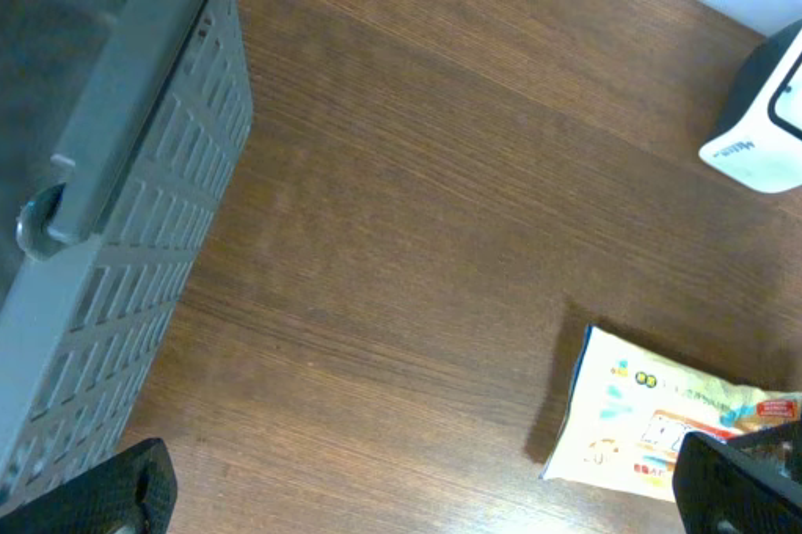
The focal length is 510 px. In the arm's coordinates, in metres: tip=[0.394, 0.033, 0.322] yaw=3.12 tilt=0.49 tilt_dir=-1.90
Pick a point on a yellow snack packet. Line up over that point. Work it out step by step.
Yellow snack packet: pixel (644, 401)
Where the gripper would land: (364, 328)
Error right in the picture ≈ 0.240 m
Error up in the picture ≈ -0.063 m
Picture right, in the arm's axes = (cos(yaw), sin(yaw)) = (cos(3.12), sin(3.12)) = (-1.000, 0.022)
Picture up, in the arm's axes = (-sin(yaw), cos(yaw)) = (-0.022, -1.000)
Move = error right × picture right + error up × picture up = 0.240 × (-1.000, 0.022) + (-0.063) × (-0.022, -1.000) = (-0.239, 0.068) m
Target = tip + move = (0.394, 0.033) + (-0.239, 0.068) = (0.155, 0.101) m
Length of the move = √((-0.239)² + 0.068²) = 0.248 m
Lined up before moving (within 0.02 m)? 0.248 ≥ 0.02, so no
